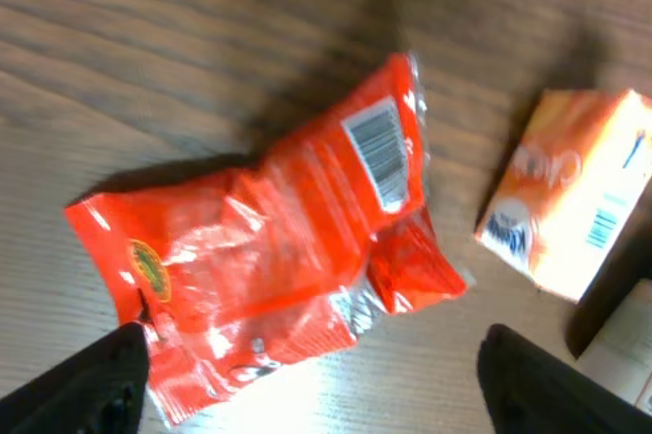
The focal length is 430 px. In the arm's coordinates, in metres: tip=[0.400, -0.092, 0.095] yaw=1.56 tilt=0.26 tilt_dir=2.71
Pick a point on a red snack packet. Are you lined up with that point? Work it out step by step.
Red snack packet: pixel (258, 260)
Going straight down, the gripper lands at: (287, 251)
Gap right in the picture: about -0.010 m
Gap up in the picture: about -0.005 m
Picture right, in the arm's axes = (cos(yaw), sin(yaw)) = (cos(1.56), sin(1.56)) = (0.011, 1.000)
Picture up, in the arm's axes = (-sin(yaw), cos(yaw)) = (-1.000, 0.011)
Move = gap right * picture right + gap up * picture up = -0.010 * (0.011, 1.000) + (-0.005) * (-1.000, 0.011) = (0.005, -0.010) m
Target = tip + move = (0.400, -0.092) + (0.005, -0.010) = (0.405, -0.102) m
Distance to move = sqrt(0.005^2 + (-0.010)^2) = 0.011 m
Lined up (within 0.02 m)? 0.011 < 0.02, so yes
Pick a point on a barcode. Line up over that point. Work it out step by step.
Barcode: pixel (373, 128)
Going straight down, the gripper lands at: (287, 251)
Gap right in the picture: about 0.032 m
Gap up in the picture: about 0.043 m
Picture right, in the arm's axes = (cos(yaw), sin(yaw)) = (cos(1.56), sin(1.56)) = (0.011, 1.000)
Picture up, in the arm's axes = (-sin(yaw), cos(yaw)) = (-1.000, 0.011)
Move = gap right * picture right + gap up * picture up = 0.032 * (0.011, 1.000) + 0.043 * (-1.000, 0.011) = (-0.043, 0.032) m
Target = tip + move = (0.400, -0.092) + (-0.043, 0.032) = (0.357, -0.060) m
Distance to move = sqrt((-0.043)^2 + 0.032^2) = 0.054 m
Lined up before moving (within 0.02 m)? 0.054 >= 0.02, so no
